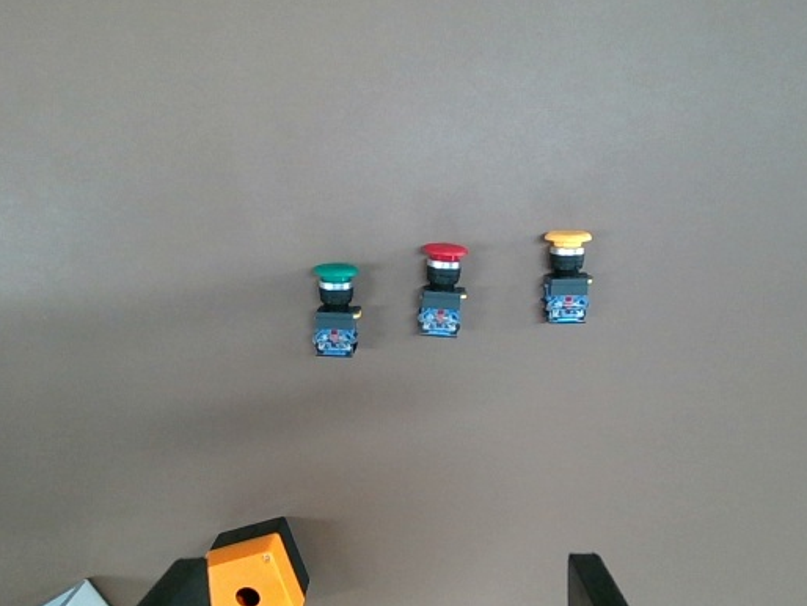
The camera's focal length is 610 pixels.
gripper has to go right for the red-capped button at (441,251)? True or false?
true
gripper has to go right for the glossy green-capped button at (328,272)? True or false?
false
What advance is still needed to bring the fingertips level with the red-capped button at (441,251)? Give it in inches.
14.0
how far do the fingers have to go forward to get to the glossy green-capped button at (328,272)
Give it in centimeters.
35.9
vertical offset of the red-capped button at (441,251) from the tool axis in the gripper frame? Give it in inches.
up: 3.8
